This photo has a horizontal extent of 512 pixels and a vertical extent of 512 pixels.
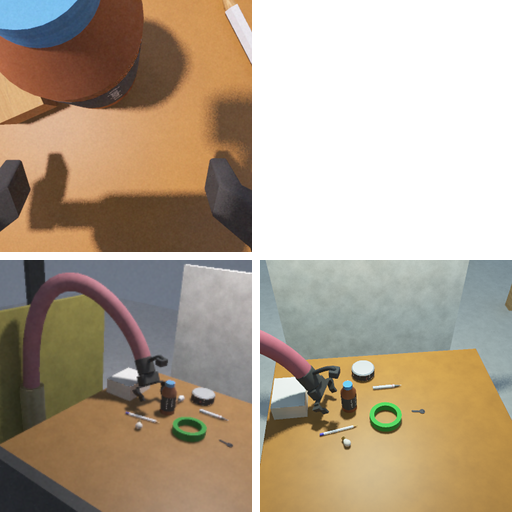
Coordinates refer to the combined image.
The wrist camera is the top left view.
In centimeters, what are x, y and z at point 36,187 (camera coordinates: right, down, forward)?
(-5.4, 3.8, 16.7)

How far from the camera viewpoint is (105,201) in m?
0.166

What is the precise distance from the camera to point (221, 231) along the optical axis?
16.6cm

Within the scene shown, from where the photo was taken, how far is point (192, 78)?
164 millimetres

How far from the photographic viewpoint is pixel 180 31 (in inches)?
6.41

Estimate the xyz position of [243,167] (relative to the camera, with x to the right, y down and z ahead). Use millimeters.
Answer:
(72, 26, 164)

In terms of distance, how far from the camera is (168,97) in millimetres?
164

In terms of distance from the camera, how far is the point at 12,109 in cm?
13.9

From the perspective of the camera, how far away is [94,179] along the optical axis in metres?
0.166

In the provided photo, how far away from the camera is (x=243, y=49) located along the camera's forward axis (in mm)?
163
